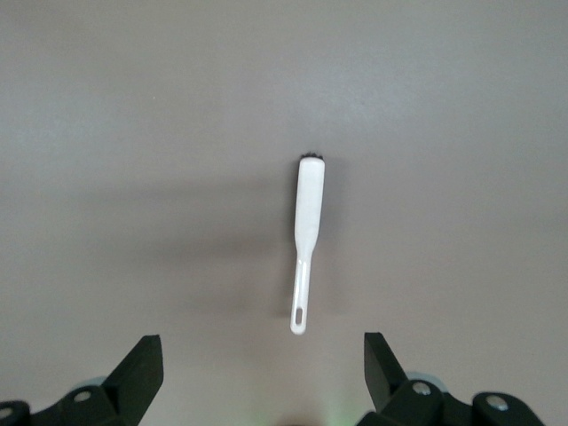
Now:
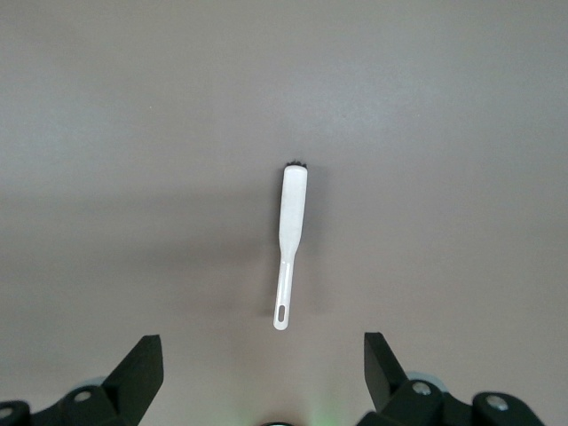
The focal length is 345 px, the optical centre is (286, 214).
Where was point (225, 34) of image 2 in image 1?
[233, 16]
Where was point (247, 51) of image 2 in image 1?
[257, 35]
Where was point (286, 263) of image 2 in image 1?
[302, 262]
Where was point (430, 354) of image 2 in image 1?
[455, 354]
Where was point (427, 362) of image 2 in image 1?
[451, 362]
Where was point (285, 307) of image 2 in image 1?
[302, 309]
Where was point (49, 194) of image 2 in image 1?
[49, 194]
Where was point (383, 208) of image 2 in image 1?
[406, 201]
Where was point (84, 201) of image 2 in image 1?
[87, 200]
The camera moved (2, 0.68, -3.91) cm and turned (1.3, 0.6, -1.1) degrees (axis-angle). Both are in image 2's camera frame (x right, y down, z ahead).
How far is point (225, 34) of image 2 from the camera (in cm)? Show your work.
In image 1: (233, 16)
Lens distortion: small
Corrected for the turn = (233, 16) rotated by (-1.3, -0.6, 1.1) degrees = (234, 25)
Parallax in x = 234 - 225 = 9 px, too small to triangulate
Depth by eye ≈ 56.2 cm
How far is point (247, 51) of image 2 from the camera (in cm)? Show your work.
In image 1: (257, 35)
Lens distortion: small
Corrected for the turn = (257, 35) rotated by (-1.3, -0.6, 1.1) degrees = (257, 44)
Parallax in x = 257 - 247 = 10 px
Pixels from centre = 257 - 286 = -29 px
Depth = (focal length * move right - pixels from centre * move ahead) / parallax = (345 * 2 - (-29) * (-3.91)) / 10 = (690 - 113.39) / 10 = 576.61 / 10 = 57.7 cm
